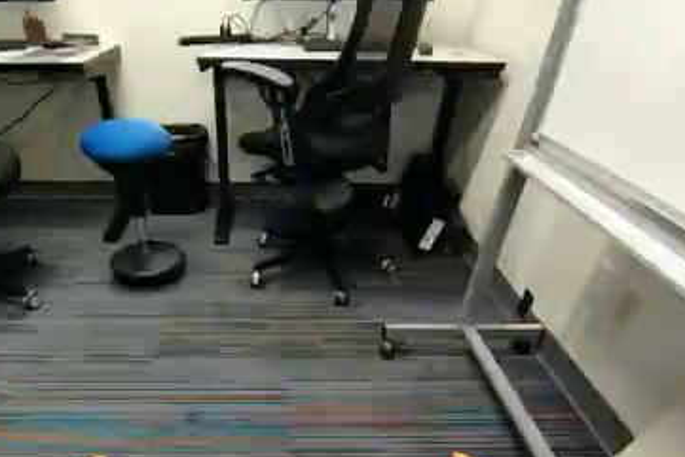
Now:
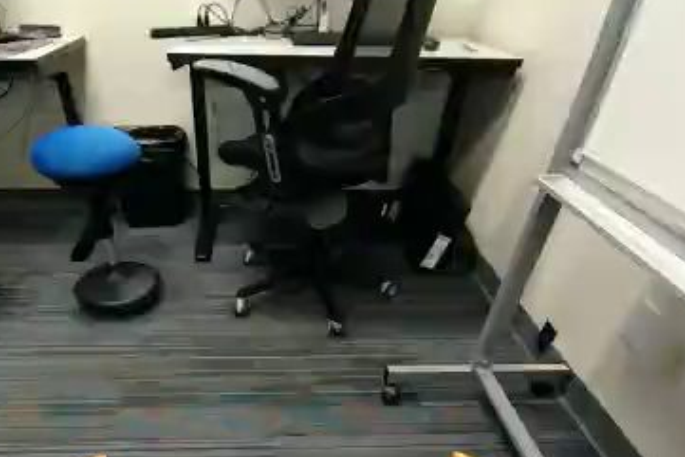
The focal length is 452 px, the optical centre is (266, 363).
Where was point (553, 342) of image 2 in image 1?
[531, 307]
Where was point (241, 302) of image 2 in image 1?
[257, 275]
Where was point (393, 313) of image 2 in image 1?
[393, 287]
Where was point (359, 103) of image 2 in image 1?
[359, 95]
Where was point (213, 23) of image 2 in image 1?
[234, 32]
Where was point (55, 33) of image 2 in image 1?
[94, 41]
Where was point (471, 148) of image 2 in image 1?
[463, 143]
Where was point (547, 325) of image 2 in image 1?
[526, 293]
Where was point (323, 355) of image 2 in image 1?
[330, 320]
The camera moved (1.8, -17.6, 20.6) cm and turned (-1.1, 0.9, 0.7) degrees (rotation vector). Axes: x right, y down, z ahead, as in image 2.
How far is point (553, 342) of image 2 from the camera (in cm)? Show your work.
Match in image 1: (531, 307)
Lens distortion: small
Without the rotation = (531, 307) rotated by (1.1, -0.9, -0.7) degrees = (521, 296)
Shift in y = 296 - 342 = -46 px
Pixels from centre = 296 - 363 = -67 px
Depth = (focal length * move down - pixels from centre * move ahead) / shift = (452 * (-17.6) - (-67) * 20.6) / (-46) = (-7955.2 - (-1380.2)) / (-46) = -6575 / (-46) = 142.9 cm
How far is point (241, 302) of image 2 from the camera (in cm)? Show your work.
Match in image 1: (257, 275)
Lens distortion: small
Without the rotation = (257, 275) rotated by (1.1, -0.9, -0.7) degrees = (249, 266)
Shift in y = 266 - 302 = -36 px
Pixels from centre = 266 - 363 = -97 px
Depth = (focal length * move down - pixels from centre * move ahead) / shift = (452 * (-17.6) - (-97) * 20.6) / (-36) = (-7955.2 - (-1998.2)) / (-36) = -5957 / (-36) = 165.5 cm
